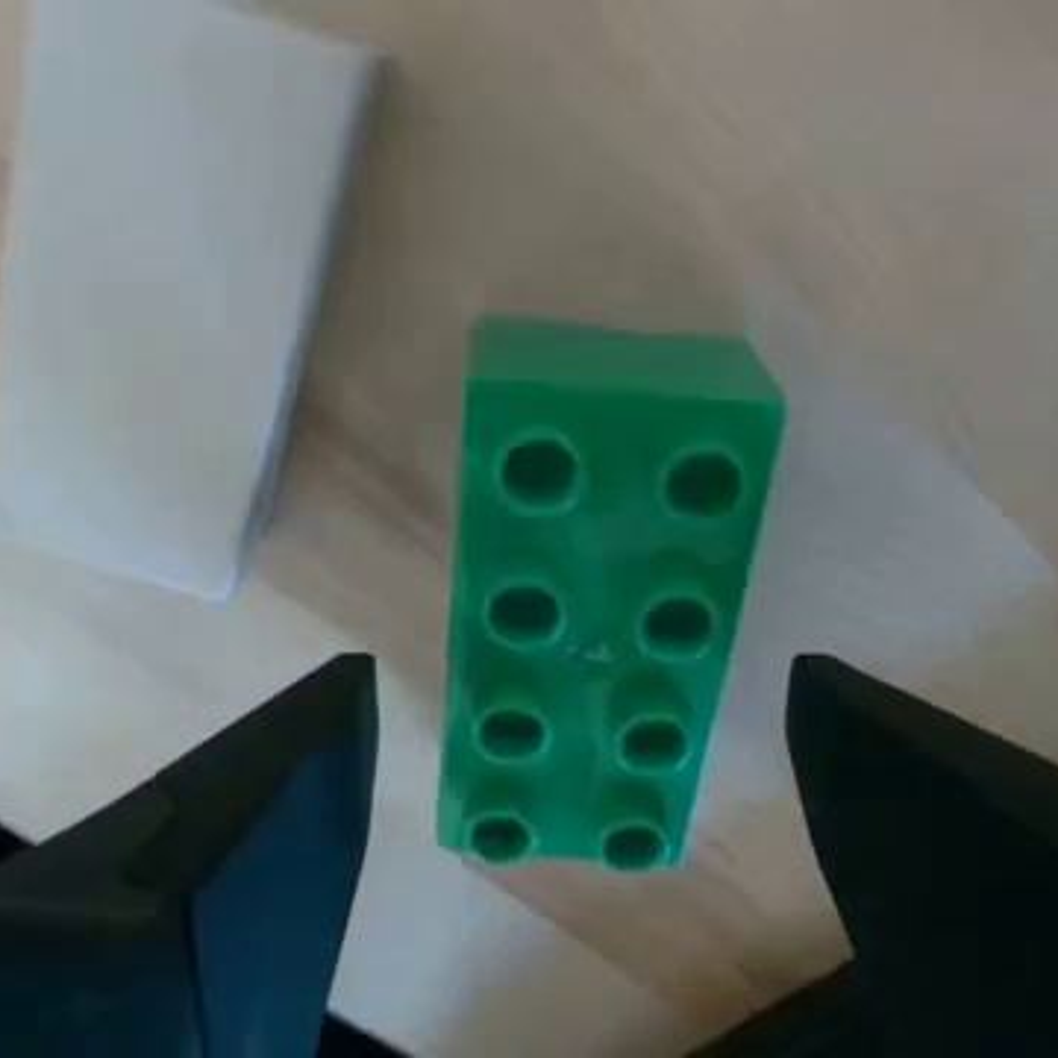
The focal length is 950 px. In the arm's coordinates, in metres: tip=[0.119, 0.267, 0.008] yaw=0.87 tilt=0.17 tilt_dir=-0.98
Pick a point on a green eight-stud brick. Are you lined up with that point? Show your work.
Green eight-stud brick: at (612, 636)
Going straight down, the gripper lands at: (597, 684)
Error right in the image: about 0.001 m
Error up in the image: about 0.010 m
Image right, in the arm's axes = (cos(yaw), sin(yaw)) = (cos(0.87), sin(0.87)) = (0.645, 0.764)
Image up, in the arm's axes = (-sin(yaw), cos(yaw)) = (-0.764, 0.645)
Move = error right * image right + error up * image up = 0.001 * (0.645, 0.764) + 0.010 * (-0.764, 0.645) = (-0.007, 0.007) m
New position = tip + move = (0.119, 0.267) + (-0.007, 0.007) = (0.112, 0.274) m
Distance to move = sqrt((-0.007)^2 + 0.007^2) = 0.010 m
Lined up (within 0.02 m)? 0.010 < 0.02, so yes
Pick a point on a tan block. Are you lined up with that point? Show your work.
Tan block: at (171, 324)
Going straight down, the gripper lands at: (597, 684)
Error right in the image: about -0.044 m
Error up in the image: about 0.040 m
Image right, in the arm's axes = (cos(yaw), sin(yaw)) = (cos(0.87), sin(0.87)) = (0.645, 0.764)
Image up, in the arm's axes = (-sin(yaw), cos(yaw)) = (-0.764, 0.645)
Move = error right * image right + error up * image up = -0.044 * (0.645, 0.764) + 0.040 * (-0.764, 0.645) = (-0.059, -0.008) m
New position = tip + move = (0.119, 0.267) + (-0.059, -0.008) = (0.060, 0.259) m
Distance to move = sqrt((-0.059)^2 + (-0.008)^2) = 0.060 m
Lined up (within 0.02 m)? 0.060 >= 0.02, so no
